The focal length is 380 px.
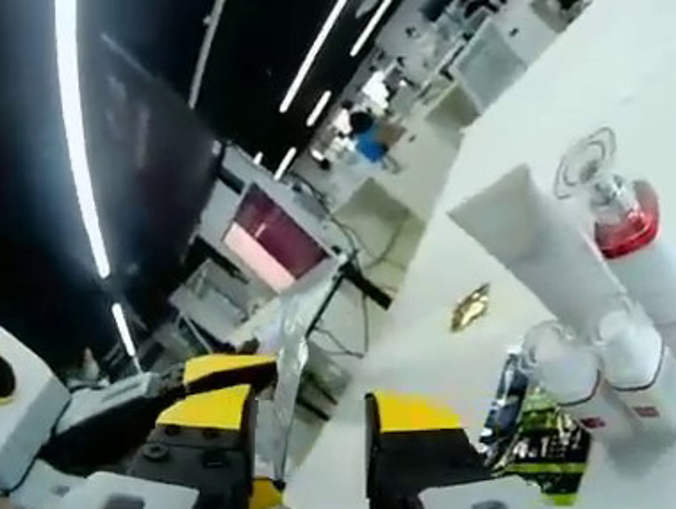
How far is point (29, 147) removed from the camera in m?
1.931

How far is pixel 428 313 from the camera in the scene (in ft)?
1.905

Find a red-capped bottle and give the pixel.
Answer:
[639, 254]

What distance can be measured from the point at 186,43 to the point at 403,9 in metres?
3.324

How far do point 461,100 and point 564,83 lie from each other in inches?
76.40

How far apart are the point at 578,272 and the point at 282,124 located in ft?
18.392

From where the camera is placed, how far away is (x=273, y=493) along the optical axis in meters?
0.099

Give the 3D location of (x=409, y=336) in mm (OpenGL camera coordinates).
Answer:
(115, -132, -589)

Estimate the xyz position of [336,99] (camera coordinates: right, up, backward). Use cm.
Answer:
(1.1, 231.4, -532.1)

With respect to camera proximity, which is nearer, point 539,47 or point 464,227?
point 464,227

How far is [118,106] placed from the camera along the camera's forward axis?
0.660 meters

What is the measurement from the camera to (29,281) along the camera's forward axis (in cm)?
279.9

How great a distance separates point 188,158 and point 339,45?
16.596ft

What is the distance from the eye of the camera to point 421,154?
9.165 ft

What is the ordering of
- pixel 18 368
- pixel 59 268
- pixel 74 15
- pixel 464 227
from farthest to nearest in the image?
pixel 59 268 > pixel 74 15 > pixel 464 227 > pixel 18 368

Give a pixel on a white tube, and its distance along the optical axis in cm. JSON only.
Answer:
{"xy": [537, 247], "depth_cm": 18.0}

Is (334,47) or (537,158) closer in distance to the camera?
(537,158)

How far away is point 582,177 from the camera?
14.6 centimetres

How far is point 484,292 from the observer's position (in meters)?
0.476
